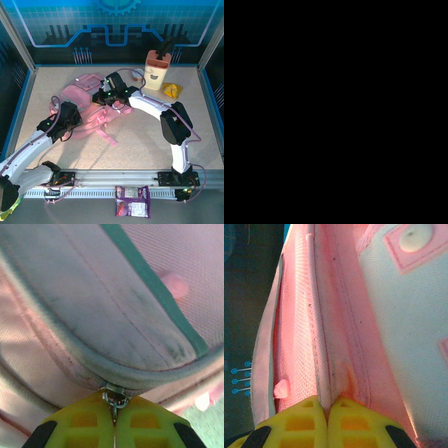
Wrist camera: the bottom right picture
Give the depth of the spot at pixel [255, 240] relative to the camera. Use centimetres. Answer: Roughly 47.2 cm.
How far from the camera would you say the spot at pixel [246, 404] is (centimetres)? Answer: 60.5 cm from the camera.
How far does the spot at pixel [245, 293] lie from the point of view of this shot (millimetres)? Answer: 496 mm.
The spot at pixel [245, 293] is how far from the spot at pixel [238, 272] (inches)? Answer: roughly 2.2 in
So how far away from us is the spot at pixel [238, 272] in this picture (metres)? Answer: The camera is 0.469 m from the spot at pixel [238, 272].
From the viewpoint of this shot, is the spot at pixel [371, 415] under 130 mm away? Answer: yes
